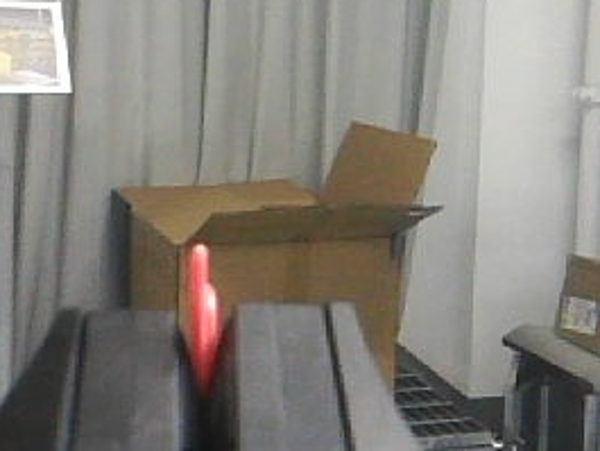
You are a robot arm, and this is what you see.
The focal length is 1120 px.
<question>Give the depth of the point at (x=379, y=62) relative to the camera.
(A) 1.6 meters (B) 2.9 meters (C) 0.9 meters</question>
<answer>B</answer>
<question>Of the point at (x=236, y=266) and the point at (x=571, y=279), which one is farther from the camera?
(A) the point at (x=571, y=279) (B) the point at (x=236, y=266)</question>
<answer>A</answer>
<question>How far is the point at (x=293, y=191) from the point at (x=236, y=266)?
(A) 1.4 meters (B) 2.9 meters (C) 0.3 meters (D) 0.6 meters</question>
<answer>D</answer>
